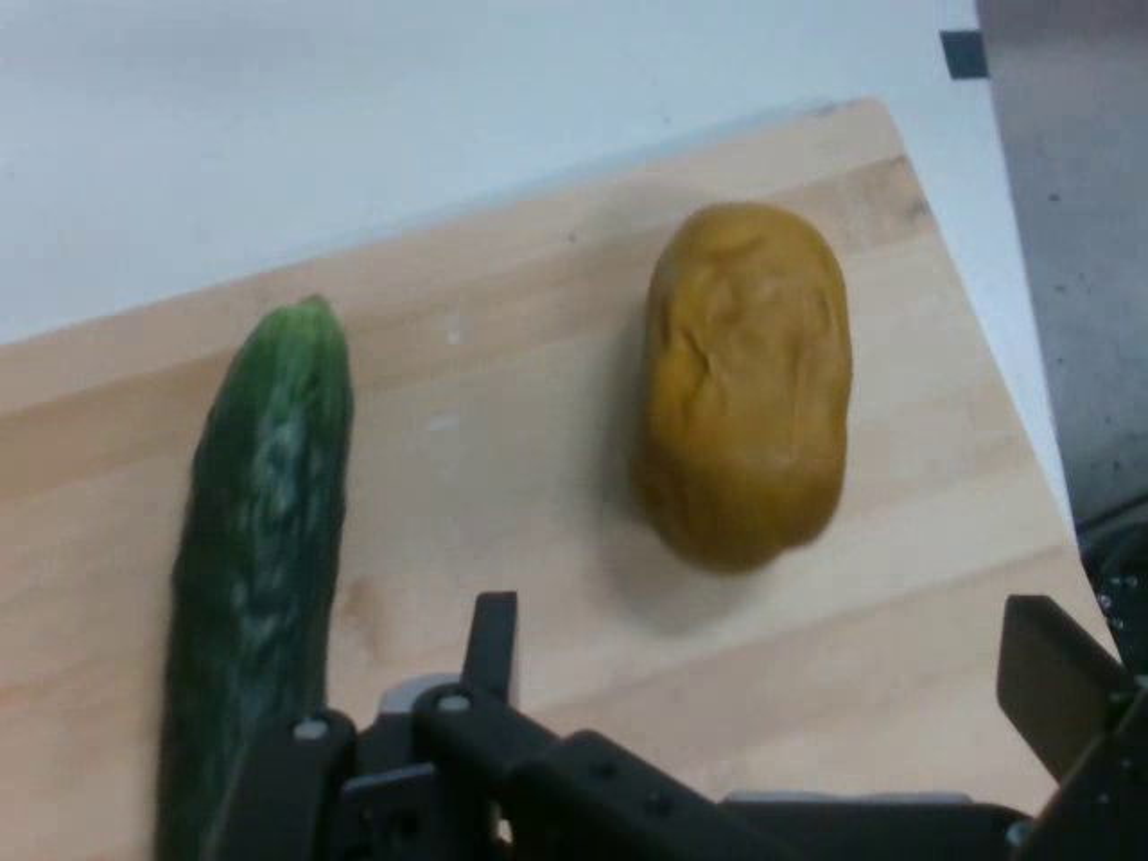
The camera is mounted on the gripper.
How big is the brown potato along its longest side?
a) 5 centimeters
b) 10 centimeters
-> b) 10 centimeters
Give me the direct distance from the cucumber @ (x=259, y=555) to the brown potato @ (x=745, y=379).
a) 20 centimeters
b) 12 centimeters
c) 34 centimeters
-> b) 12 centimeters
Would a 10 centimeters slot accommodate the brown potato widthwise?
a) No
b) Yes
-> b) Yes
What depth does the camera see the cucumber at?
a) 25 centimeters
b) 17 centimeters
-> a) 25 centimeters
